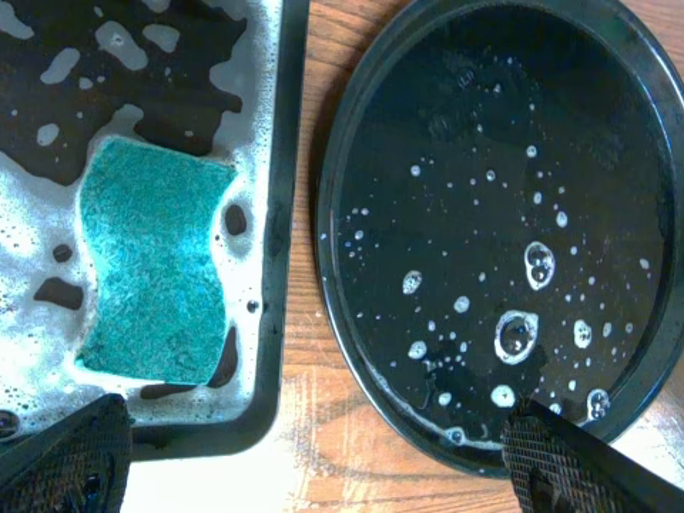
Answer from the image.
Quick check: how far is the teal sponge seen at (151, 264) from the sponge tray seen at (244, 422) in cm? Round it. Tell me briefly. Answer: 11 centimeters or so.
depth from camera for the sponge tray seen at (244, 422)
Use cm. Round it. Tell me briefly. Answer: Approximately 26 centimeters.
What's the depth of pixel (368, 100) in this frame in cm? Round it. Tell me briefly. Answer: Around 29 centimeters.
